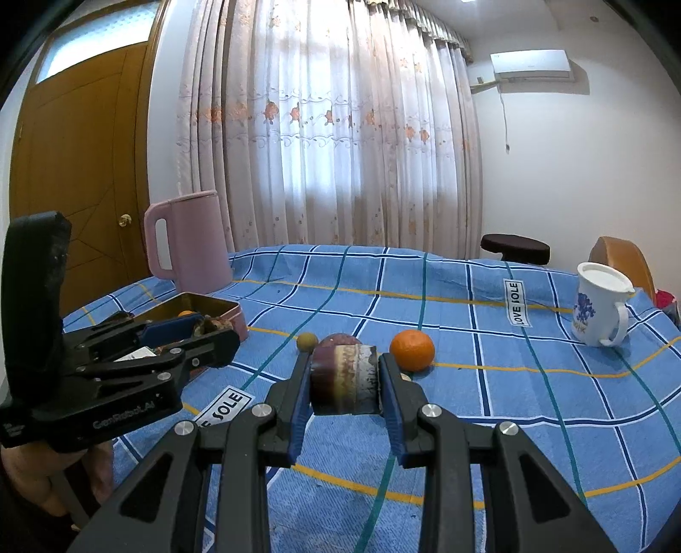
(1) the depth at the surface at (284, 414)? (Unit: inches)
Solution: 2.8
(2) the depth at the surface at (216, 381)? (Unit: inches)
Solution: 9.7
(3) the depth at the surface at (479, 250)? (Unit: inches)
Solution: 89.9
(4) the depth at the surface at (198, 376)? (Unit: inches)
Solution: 10.0
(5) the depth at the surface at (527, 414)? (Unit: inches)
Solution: 6.7
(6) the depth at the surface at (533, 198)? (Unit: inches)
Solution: 70.4
